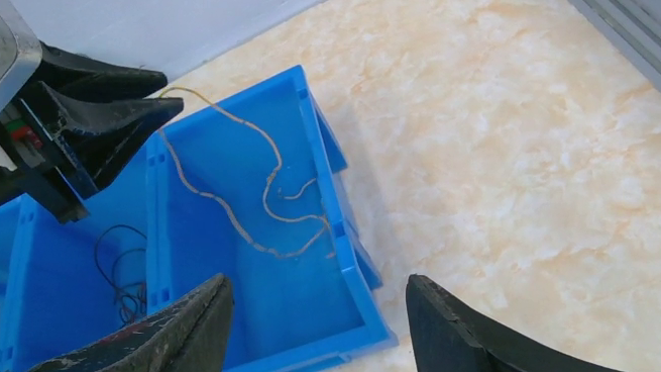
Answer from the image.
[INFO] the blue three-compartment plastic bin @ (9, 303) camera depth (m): 0.379
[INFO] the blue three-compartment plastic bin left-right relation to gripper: left
